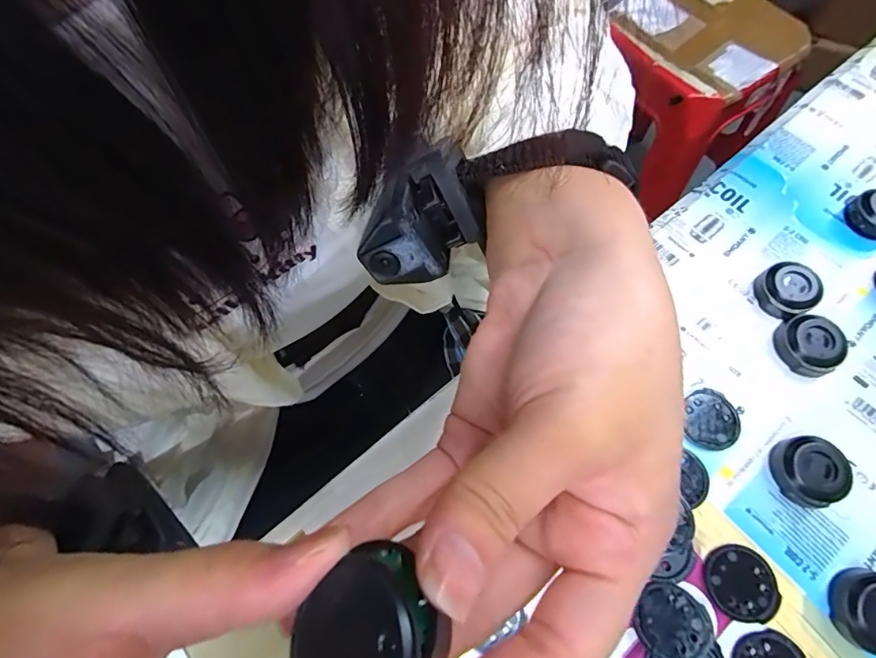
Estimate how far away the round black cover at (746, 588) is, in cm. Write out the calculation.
Edges: (741, 545), (742, 622)
Real size: about 3.3 cm
Apparent size = sqrt((742 - 741)^2 + (622 - 545)^2) = 77 px
Focal length: about 460 px
Depth = focal length * real size / apparent size = 460 * 3.3 / 77 = 19.7 cm
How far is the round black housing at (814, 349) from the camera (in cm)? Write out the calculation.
Edges: (773, 345), (848, 345)
Real size: about 3.9 cm
Apparent size = 848 - 773 = 75 px
Depth = focal length * real size / apparent size = 460 * 3.9 / 75 = 23.9 cm
